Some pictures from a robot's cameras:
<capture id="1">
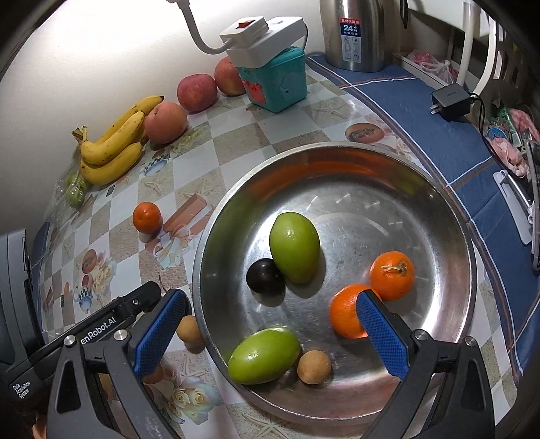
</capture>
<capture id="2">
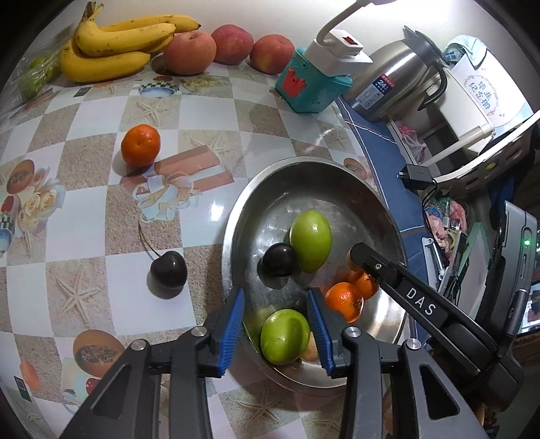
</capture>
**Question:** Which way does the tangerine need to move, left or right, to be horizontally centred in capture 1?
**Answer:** Left.

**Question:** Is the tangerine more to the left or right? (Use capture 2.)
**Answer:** Left.

